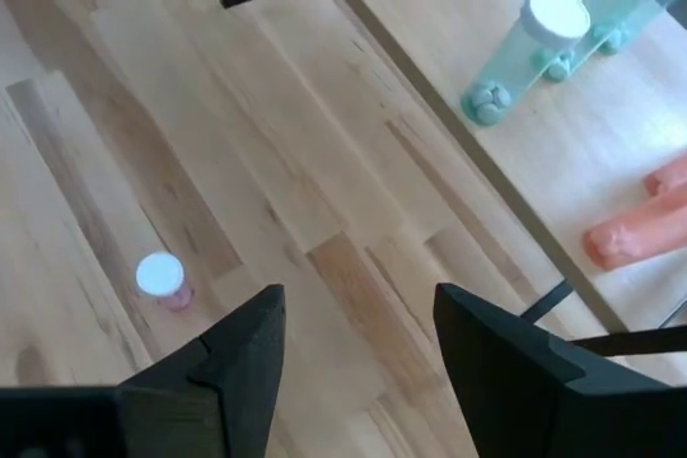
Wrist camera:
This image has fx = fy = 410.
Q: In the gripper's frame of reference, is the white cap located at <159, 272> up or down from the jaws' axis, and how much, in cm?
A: 5.4 cm down
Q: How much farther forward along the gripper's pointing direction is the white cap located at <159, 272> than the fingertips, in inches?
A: approximately 4.8 in
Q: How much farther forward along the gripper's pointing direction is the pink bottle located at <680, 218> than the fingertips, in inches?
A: approximately 2.1 in
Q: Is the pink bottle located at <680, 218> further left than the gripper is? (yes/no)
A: no
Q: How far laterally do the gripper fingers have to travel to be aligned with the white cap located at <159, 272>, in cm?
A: 11.1 cm to the left
